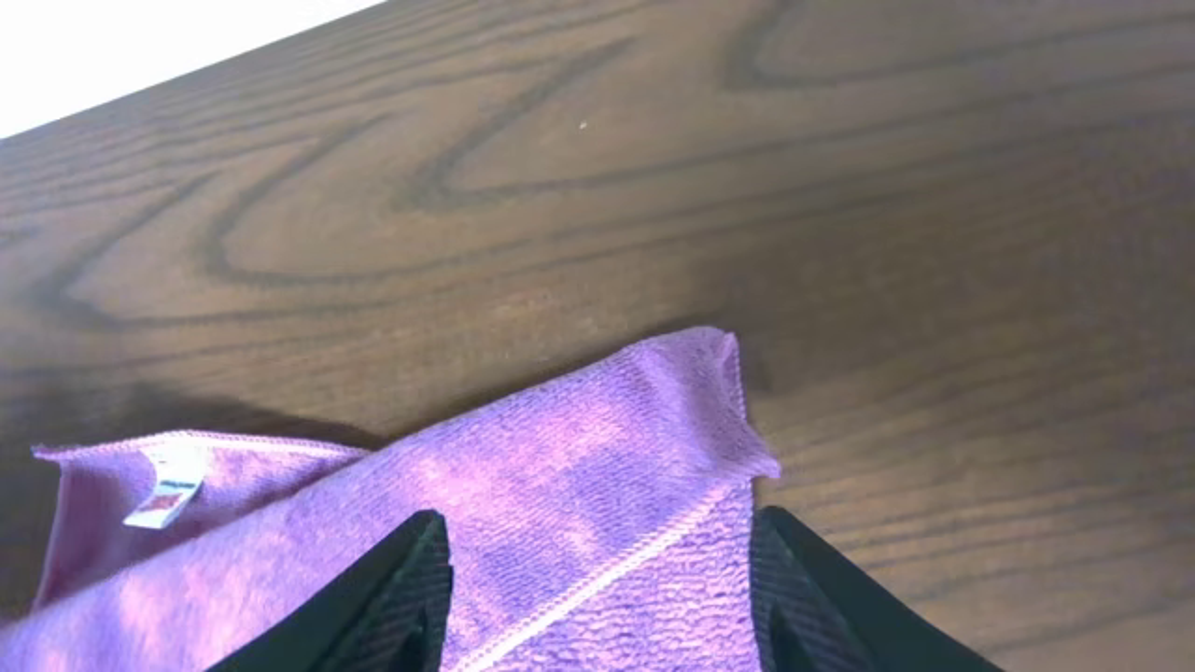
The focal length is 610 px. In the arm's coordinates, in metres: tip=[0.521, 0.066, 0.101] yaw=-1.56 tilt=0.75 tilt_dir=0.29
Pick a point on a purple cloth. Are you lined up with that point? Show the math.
Purple cloth: pixel (583, 478)
Spot straight below the gripper: (662, 537)
Gap right in the image ≈ -0.024 m
Gap up in the image ≈ 0.015 m
Image right, in the arm's axes = (cos(yaw), sin(yaw)) = (cos(-1.56), sin(-1.56)) = (0.011, -1.000)
Image up, in the arm's axes = (-sin(yaw), cos(yaw)) = (1.000, 0.011)
Move = gap right × image right + gap up × image up = -0.024 × (0.011, -1.000) + 0.015 × (1.000, 0.011) = (0.015, 0.024) m
Target = tip + move = (0.521, 0.066) + (0.015, 0.024) = (0.536, 0.090) m
Length of the move = √(0.015² + 0.024²) = 0.028 m
Lined up (within 0.02 m)? 0.028 ≥ 0.02, so no
